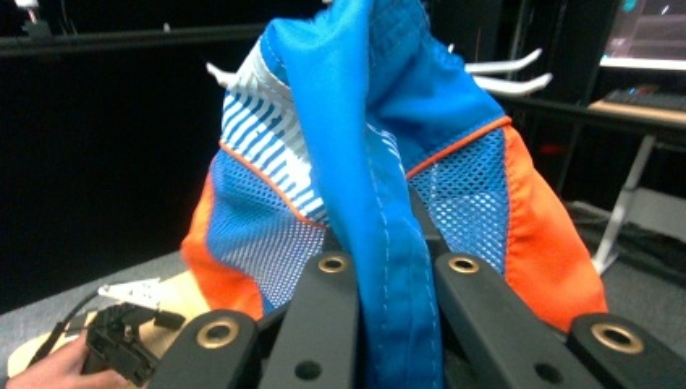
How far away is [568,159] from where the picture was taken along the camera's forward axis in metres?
1.712

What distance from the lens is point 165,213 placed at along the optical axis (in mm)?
1347

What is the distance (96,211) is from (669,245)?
2468mm

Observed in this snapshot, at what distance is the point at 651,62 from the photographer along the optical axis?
1230 millimetres

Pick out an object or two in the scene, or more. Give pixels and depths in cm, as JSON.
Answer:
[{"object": "cap", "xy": [356, 138], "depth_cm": 7.8}, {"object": "monitor", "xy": [646, 31], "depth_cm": 122.5}]

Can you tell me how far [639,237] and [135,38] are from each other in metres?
2.293

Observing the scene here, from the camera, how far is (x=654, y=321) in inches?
51.23

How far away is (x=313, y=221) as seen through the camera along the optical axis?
0.377ft

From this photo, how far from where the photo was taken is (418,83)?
0.120m

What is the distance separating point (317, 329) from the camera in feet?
0.193

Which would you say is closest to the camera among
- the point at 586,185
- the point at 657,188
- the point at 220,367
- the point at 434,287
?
the point at 220,367

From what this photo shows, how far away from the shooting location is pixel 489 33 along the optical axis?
5.296 ft

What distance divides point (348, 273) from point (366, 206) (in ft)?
0.048

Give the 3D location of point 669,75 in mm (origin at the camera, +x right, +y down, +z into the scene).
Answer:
(1176, -430, 1255)

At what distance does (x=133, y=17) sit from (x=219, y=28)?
0.942 ft

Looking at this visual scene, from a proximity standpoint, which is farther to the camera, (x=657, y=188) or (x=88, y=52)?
(x=657, y=188)

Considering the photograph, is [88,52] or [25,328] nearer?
[88,52]

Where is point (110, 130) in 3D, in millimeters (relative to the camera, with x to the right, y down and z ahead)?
(-761, -214, 1150)
